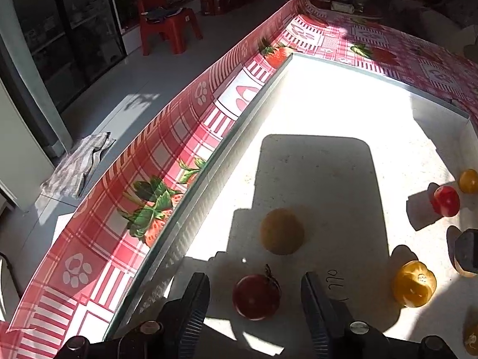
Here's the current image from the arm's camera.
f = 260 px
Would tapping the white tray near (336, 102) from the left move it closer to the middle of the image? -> No.
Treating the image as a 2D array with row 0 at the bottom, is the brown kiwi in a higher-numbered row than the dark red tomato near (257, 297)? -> Yes.
